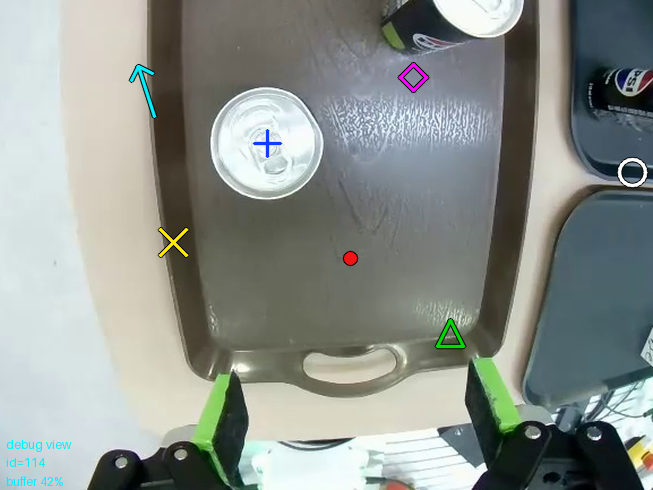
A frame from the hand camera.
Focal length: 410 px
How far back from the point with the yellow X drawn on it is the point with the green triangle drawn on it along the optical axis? Roughly 7.0 centimetres.
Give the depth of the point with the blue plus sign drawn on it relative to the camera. Roughly 18.3 centimetres.
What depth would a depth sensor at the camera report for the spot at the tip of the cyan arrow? Roughly 26.7 centimetres.
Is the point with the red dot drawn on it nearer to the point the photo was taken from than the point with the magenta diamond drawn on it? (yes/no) No.
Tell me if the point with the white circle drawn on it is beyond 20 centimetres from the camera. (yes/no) Yes.
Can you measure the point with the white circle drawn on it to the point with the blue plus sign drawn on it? Roughly 36.1 centimetres.
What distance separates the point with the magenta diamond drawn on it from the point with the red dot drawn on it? Roughly 15.2 centimetres.
